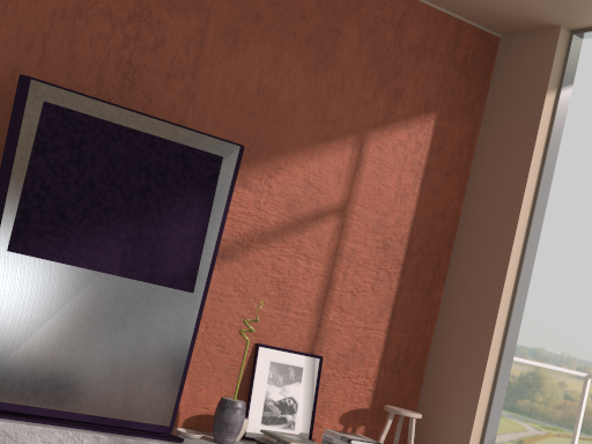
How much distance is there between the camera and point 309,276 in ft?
20.3

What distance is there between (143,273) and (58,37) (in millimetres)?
1308

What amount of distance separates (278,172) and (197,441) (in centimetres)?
162

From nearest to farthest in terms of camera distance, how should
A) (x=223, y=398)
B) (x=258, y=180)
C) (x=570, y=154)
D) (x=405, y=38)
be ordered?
(x=223, y=398)
(x=258, y=180)
(x=405, y=38)
(x=570, y=154)

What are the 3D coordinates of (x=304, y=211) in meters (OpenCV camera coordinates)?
(0.05, -0.07, 6.15)

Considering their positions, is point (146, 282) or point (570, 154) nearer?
point (146, 282)

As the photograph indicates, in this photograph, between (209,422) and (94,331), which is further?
(209,422)

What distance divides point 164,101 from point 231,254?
95cm

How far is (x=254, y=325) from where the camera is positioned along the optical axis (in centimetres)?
602

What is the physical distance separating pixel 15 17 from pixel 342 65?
6.36ft

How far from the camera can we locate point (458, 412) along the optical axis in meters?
6.27

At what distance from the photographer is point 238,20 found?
5.88 m

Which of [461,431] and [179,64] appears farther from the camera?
[461,431]

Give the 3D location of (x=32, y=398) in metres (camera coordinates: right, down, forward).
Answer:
(-1.23, 0.83, 4.93)

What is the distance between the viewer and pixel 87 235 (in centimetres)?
507

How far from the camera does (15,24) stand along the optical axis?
5.29 m

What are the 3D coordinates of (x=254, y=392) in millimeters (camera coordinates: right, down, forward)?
(-236, 989, 5973)

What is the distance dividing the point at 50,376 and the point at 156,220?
92cm

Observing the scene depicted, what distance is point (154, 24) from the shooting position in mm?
5646

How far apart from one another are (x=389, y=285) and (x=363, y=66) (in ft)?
4.52

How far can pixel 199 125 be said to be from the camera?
228 inches

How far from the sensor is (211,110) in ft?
19.1

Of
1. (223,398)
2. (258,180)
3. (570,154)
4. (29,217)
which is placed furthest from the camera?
(570,154)
